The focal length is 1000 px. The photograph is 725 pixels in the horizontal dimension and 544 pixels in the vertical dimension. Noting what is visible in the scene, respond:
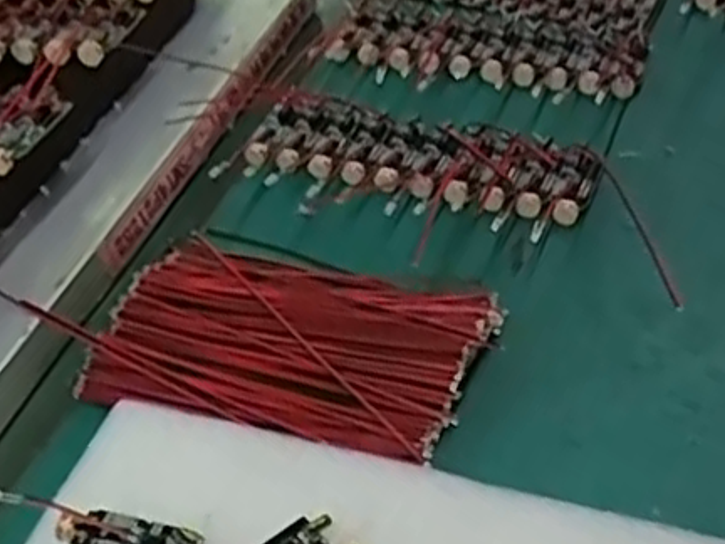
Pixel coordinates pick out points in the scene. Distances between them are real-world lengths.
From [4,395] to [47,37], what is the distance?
0.171 m

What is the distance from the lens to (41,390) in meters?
0.376

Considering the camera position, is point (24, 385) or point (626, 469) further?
point (24, 385)

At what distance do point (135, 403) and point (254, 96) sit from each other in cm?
17.6

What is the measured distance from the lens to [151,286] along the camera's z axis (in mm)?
386

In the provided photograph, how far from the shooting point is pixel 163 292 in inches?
15.07

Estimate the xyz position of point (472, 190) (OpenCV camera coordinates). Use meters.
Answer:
(0.046, -0.034, 0.421)

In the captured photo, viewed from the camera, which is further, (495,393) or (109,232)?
(109,232)

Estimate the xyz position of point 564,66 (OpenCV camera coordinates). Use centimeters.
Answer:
(9.8, -9.9, 48.1)

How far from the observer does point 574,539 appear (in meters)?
0.299

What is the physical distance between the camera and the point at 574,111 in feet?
1.467

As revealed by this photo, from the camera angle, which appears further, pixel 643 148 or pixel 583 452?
pixel 643 148

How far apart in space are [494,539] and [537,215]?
15.4 cm

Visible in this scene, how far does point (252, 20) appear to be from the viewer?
51.4cm

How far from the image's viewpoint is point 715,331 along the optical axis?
0.361 meters

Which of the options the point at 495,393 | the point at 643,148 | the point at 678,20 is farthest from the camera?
the point at 678,20

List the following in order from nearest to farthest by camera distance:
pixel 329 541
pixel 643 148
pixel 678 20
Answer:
pixel 329 541, pixel 643 148, pixel 678 20

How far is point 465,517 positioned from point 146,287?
154 mm

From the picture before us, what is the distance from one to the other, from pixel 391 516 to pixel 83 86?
241 millimetres

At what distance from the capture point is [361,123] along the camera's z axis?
46.4 centimetres

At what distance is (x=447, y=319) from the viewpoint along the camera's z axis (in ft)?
1.175

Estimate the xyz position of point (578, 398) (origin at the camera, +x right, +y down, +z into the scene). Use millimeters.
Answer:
(75, 44, 346)

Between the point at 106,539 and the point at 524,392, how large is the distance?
146 millimetres
